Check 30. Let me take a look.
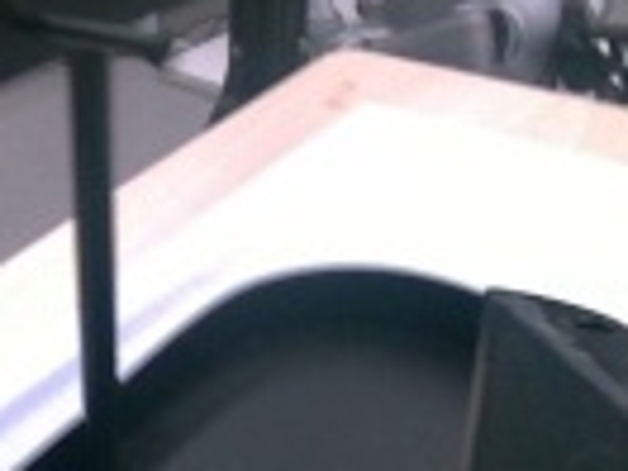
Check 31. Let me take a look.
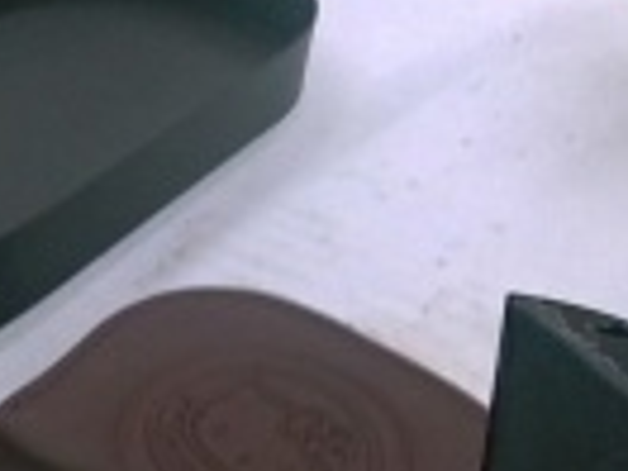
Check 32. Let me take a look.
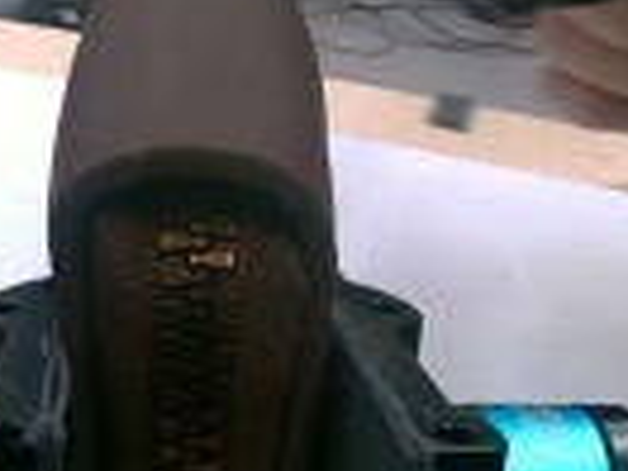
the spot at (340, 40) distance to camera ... 2.56 metres.
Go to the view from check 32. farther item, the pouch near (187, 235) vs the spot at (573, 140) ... The spot at (573, 140).
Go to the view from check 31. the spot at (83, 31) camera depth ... 0.43 metres.
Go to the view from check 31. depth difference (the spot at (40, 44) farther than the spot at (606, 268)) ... 0.06 metres.
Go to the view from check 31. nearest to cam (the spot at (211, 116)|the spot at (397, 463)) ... The spot at (397, 463).
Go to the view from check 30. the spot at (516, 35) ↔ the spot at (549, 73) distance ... 0.11 metres.
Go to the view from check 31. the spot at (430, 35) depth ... 0.48 metres.
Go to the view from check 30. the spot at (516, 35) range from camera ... 1.99 metres.
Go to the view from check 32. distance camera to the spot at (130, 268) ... 0.08 metres.
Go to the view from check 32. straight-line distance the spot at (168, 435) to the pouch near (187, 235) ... 0.02 metres.
